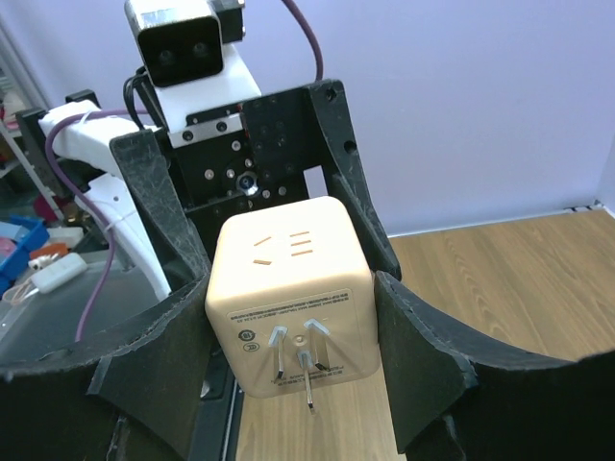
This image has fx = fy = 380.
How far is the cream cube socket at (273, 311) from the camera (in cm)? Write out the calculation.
Real size: about 5.5 cm
Endpoints: (213, 325), (373, 290)
Apparent size = sqrt((373 - 213)^2 + (325 - 290)^2) = 164 px
Distance from the camera = focal length * real size / apparent size = 380 * 5.5 / 164 = 12.7 cm
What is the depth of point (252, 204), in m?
0.240
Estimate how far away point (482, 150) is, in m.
0.747
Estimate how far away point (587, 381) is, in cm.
4.0
